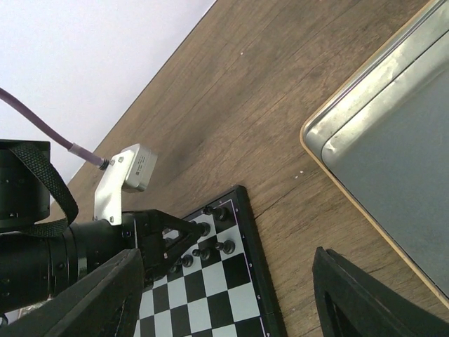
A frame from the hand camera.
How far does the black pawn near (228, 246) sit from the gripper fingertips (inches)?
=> 8.5 inches
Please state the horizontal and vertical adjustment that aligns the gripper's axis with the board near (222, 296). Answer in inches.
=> 0.2 inches to the left / 7.2 inches down
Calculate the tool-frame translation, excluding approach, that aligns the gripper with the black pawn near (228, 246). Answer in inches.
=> 0.1 inches to the right / 5.4 inches down
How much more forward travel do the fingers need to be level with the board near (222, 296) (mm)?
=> 139 millimeters
